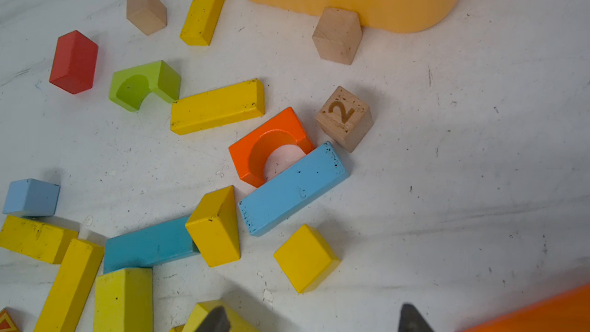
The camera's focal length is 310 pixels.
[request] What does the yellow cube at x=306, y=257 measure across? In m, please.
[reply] 0.033 m
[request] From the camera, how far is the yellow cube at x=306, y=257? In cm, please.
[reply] 20.4 cm
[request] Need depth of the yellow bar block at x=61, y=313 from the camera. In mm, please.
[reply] 265 mm
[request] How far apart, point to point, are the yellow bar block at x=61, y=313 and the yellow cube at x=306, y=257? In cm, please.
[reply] 22.7 cm
